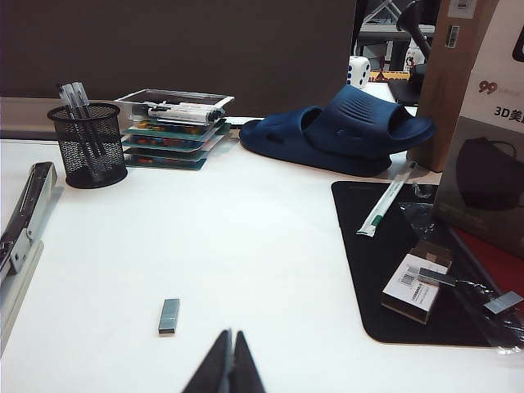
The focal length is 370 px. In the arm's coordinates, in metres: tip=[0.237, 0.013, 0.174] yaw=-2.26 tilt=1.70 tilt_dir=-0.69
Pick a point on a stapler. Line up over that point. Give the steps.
Stapler: pixel (20, 237)
Spot straight below the gripper: below the image
Offset right in the image ~ -0.235 m
Offset up in the image ~ 0.240 m
Image right, in the arm's axes = (cos(yaw), sin(yaw)) = (cos(-2.26), sin(-2.26)) = (-0.636, -0.772)
Image up, in the arm's axes = (-sin(yaw), cos(yaw)) = (0.772, -0.636)
Move = offset right * image right + offset up * image up = -0.235 * (-0.636, -0.772) + 0.240 * (0.772, -0.636) = (0.335, 0.029) m
New position = tip + move = (0.237, 0.013) + (0.335, 0.029) = (0.572, 0.042) m
Distance to move = sqrt(0.335**2 + 0.029**2) = 0.336 m
Already lined up (within 0.02 m)? 0.336 >= 0.02, so no
